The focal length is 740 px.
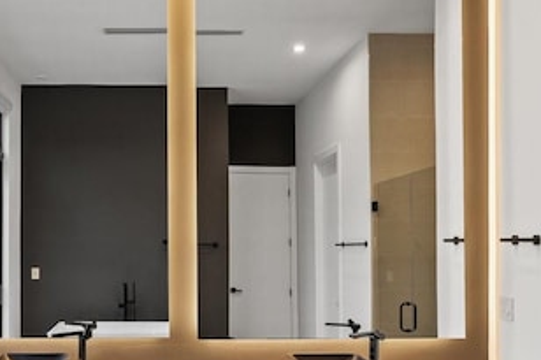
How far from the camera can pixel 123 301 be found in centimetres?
362

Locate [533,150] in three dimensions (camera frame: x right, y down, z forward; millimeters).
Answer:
(1127, -122, 3464)

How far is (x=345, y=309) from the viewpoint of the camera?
12.4 ft

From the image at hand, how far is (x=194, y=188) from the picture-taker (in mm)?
3718

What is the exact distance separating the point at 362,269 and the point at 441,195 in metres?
0.53

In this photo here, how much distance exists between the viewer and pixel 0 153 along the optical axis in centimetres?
362

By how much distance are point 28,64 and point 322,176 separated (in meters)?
1.59

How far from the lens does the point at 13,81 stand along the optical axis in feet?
12.0

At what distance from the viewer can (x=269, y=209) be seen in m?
3.74

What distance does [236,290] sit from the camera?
3.70 metres

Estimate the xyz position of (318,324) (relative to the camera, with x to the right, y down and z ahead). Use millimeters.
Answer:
(237, 722, 3736)

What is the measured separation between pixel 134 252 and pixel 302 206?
2.87ft

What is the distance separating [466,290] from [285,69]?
56.0 inches

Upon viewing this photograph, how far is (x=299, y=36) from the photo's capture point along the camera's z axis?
390cm

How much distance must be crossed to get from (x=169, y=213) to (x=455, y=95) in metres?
1.54

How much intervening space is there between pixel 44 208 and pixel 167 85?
0.88 meters

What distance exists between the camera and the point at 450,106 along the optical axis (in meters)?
3.90

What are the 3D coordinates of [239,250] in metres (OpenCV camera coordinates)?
(-0.16, 0.35, 3.72)
